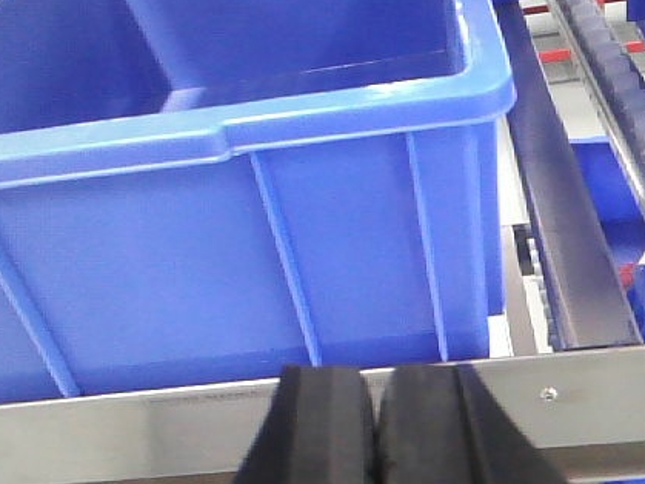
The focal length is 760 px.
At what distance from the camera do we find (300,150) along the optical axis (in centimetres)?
30.9

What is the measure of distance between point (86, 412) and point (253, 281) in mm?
128

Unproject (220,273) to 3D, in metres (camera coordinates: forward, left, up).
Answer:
(0.358, 0.047, -0.014)

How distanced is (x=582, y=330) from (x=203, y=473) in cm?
21.9

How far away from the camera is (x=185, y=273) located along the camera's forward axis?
0.36 m

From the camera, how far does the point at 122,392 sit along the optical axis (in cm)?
41.9

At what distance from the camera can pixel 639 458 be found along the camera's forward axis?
39.7 cm

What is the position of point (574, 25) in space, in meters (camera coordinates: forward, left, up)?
(0.740, -0.251, 0.216)

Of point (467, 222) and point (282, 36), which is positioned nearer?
point (467, 222)

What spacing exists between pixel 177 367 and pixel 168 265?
0.226 ft

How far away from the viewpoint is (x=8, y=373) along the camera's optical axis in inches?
16.45

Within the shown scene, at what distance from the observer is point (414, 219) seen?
32.8cm

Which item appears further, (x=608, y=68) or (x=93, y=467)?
(x=608, y=68)

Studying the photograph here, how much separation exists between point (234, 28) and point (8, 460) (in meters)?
0.45

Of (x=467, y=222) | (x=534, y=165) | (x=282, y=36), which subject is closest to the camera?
(x=467, y=222)

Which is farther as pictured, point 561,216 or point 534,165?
point 534,165

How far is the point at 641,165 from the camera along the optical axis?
1.762ft

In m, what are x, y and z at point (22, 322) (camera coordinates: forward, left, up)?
(0.390, 0.147, -0.039)

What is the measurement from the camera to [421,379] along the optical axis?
0.11m

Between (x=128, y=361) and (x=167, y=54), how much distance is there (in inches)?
17.26

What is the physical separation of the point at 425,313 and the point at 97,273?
15.5 cm

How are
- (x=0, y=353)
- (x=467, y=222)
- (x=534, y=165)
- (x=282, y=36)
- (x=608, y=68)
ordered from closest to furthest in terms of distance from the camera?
(x=467, y=222), (x=0, y=353), (x=534, y=165), (x=608, y=68), (x=282, y=36)

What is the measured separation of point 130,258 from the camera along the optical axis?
1.177 feet
